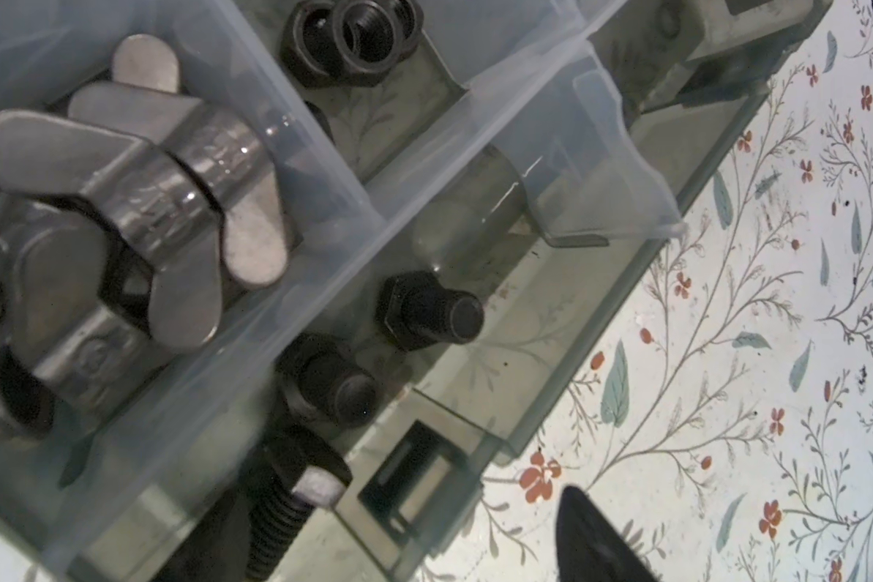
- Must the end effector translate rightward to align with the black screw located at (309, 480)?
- No
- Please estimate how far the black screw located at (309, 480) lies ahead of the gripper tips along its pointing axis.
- 0.022 meters forward.
